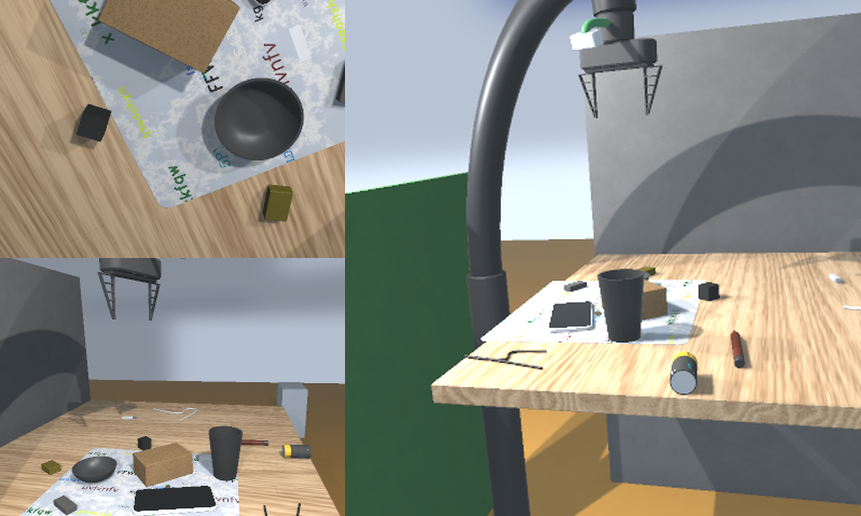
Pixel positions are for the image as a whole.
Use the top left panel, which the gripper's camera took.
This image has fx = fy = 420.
**Roughly how far is the bowl located at x=259, y=119 from the box located at x=167, y=10 in the actual scene in mm?**
around 171 millimeters

**For the box located at x=167, y=10 and the spot at x=332, y=132, whose distance to the camera is larger?**
the spot at x=332, y=132

**How far off is the bowl located at x=259, y=119 from whoever took this picture in mm?**
around 478 millimeters

**Is the block located at x=93, y=122 less than 200 millimeters from the camera? Reply YES or NO.**
NO

**Does the spot at x=80, y=212 or the spot at x=195, y=47 sit farther from the camera?**
the spot at x=80, y=212

**need distance the spot at x=335, y=70 to the block located at x=93, y=122
(in mm)**
around 274 millimeters

